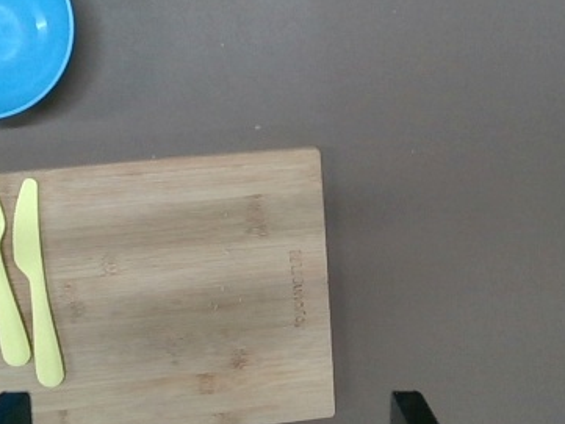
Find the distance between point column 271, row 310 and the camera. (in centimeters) 51.7 centimeters, roughly.
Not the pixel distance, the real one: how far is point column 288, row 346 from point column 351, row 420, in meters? Approximately 0.099 meters.
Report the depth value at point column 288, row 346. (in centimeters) Roughly 52.6 centimeters.
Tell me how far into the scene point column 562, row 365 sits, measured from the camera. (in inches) The camera is 22.9 inches from point column 562, row 365.
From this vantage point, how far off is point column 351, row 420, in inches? Approximately 22.1 inches.
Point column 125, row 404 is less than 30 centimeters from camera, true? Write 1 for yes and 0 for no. 0
